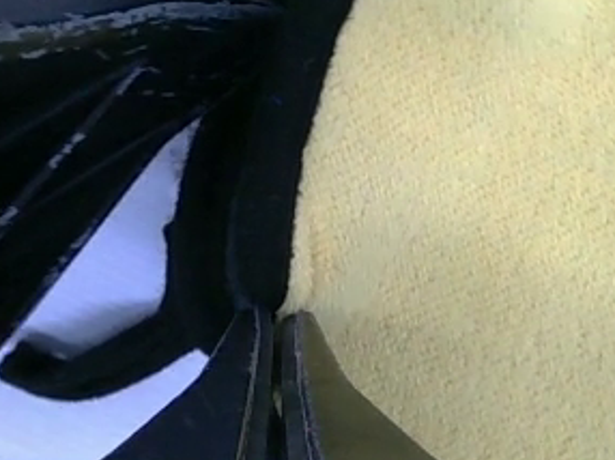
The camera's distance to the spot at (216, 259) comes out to 0.170 m.
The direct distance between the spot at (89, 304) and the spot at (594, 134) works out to 0.116 m.
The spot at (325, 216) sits 0.151 m from the camera.
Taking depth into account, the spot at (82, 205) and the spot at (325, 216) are 0.042 m apart.
